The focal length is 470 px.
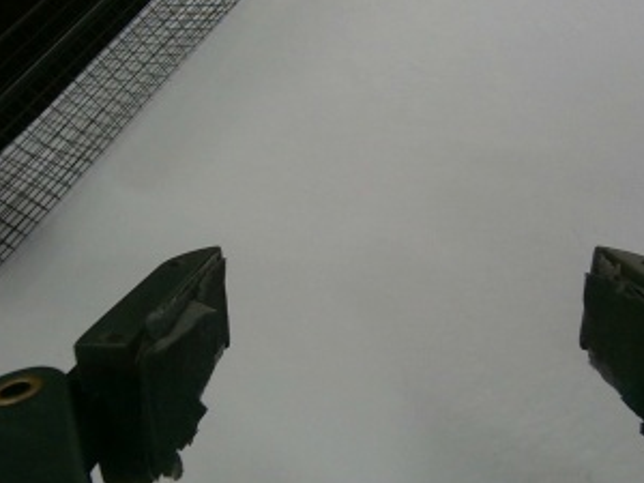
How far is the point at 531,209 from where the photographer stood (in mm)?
215

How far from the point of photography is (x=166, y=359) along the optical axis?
0.07 meters

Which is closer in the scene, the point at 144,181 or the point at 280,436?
the point at 280,436

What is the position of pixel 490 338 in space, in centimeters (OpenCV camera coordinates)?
(7.1, 4.1, 19.1)

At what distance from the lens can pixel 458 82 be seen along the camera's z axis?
0.923ft

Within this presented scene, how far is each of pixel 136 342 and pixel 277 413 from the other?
161mm

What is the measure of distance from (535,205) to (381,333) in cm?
9.6

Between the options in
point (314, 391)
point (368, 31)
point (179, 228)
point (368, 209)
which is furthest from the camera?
point (368, 31)

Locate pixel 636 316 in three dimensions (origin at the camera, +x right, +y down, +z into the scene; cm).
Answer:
(5.5, 1.3, 7.6)

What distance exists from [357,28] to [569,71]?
0.552ft

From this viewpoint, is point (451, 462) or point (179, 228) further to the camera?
point (179, 228)

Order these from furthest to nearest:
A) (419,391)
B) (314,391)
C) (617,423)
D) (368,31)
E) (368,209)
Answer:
(368,31)
(368,209)
(314,391)
(419,391)
(617,423)

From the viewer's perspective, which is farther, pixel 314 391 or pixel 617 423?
pixel 314 391

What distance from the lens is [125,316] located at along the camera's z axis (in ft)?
0.24

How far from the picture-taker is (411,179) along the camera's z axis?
256 millimetres

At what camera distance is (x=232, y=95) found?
37.5 centimetres

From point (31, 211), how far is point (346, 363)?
0.32 meters

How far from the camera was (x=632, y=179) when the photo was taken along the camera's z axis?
0.20 metres

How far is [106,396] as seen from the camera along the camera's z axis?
68 mm

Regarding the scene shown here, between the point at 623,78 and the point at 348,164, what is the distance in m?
0.16

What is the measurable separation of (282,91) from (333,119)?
0.06 meters

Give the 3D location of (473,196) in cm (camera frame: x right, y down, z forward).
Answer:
(7.8, -2.3, 23.3)

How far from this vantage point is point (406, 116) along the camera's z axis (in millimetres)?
284
